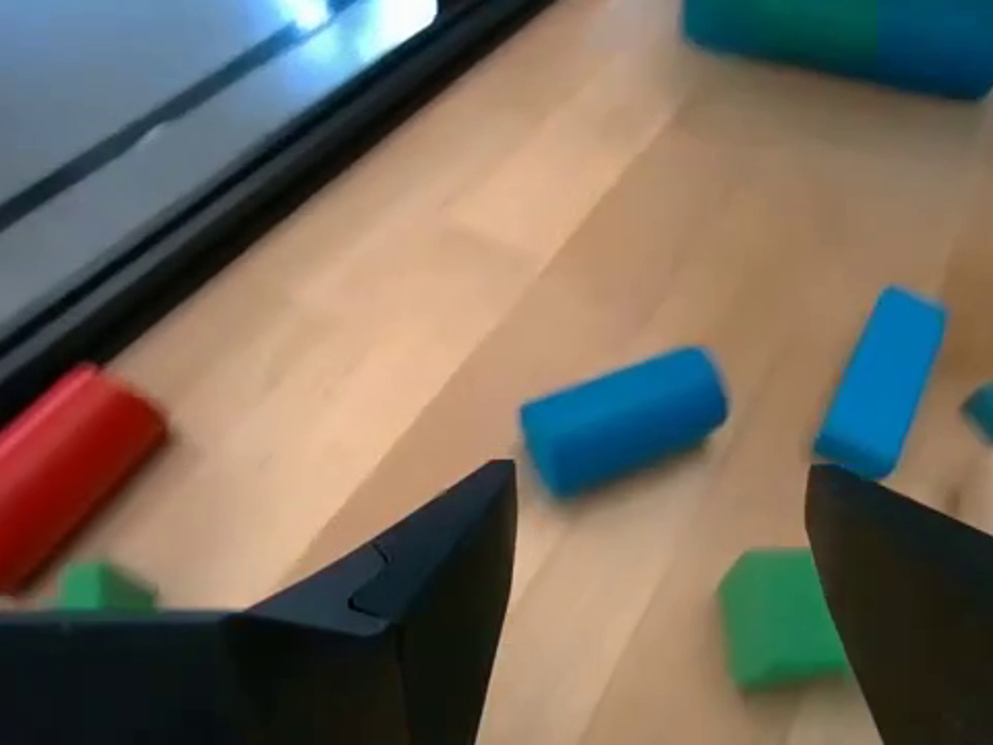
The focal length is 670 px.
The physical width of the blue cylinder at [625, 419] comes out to 1.2in.
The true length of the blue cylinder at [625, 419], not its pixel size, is 2.5in.
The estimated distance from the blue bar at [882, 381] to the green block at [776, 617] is 3.9in.
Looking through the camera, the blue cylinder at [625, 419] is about 7.7in away.
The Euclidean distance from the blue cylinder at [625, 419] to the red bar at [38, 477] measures 6.3in.
